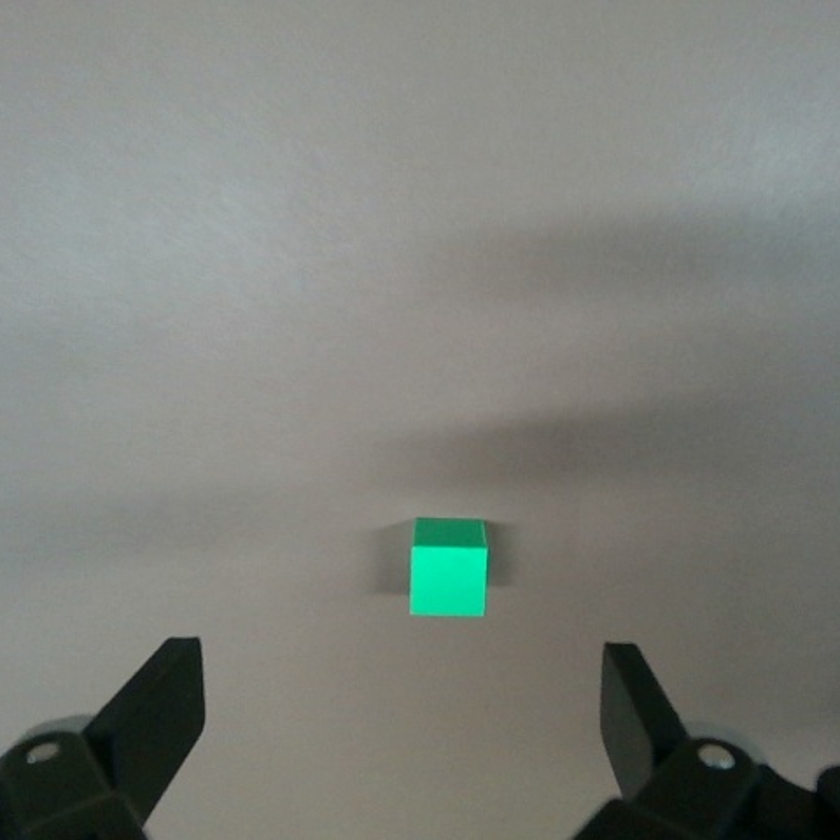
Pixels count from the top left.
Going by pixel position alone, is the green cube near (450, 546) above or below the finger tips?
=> above
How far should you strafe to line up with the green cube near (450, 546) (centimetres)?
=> 1.2 to the right
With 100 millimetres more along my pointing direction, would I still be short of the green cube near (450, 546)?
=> yes
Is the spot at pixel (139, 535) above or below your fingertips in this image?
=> above
